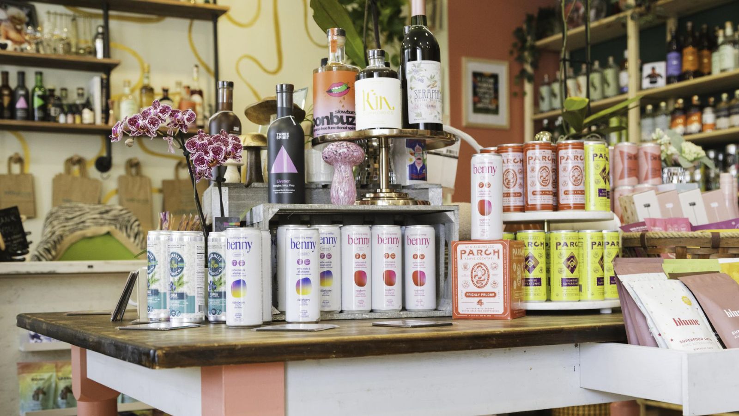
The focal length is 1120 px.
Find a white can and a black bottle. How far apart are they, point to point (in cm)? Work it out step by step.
White can: pixel (243, 277), depth ≈ 180.1 cm
Black bottle: pixel (286, 152), depth ≈ 200.2 cm
Gap in the image plane ≈ 21.8 cm
Depth gap = 200.2 - 180.1 = 20.1 cm
Total distance = √(gap in the image plane² + depth gap²) = √(21.8² + 20.1²) = 29.7 cm
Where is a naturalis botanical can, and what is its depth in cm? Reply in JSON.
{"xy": [187, 277], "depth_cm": 187.9}
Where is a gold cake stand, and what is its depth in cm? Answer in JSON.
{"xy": [384, 157], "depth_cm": 210.5}
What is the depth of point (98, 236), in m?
3.477
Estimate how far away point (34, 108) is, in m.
4.215
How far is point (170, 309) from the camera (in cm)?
187.9
